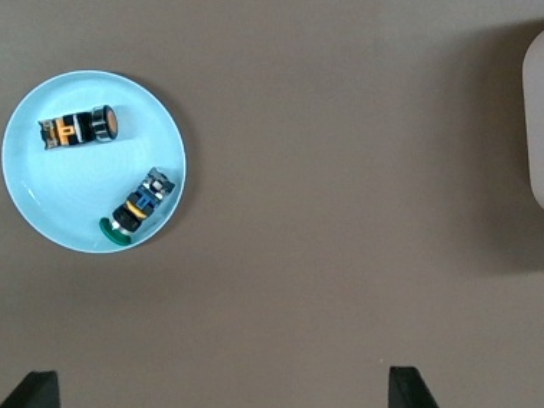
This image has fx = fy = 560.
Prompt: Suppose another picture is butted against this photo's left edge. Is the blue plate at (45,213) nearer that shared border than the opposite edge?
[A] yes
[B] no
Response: [A] yes

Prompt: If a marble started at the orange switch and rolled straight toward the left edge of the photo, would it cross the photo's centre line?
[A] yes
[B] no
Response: [B] no

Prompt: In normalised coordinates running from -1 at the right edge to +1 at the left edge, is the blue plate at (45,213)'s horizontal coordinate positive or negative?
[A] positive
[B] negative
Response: [A] positive

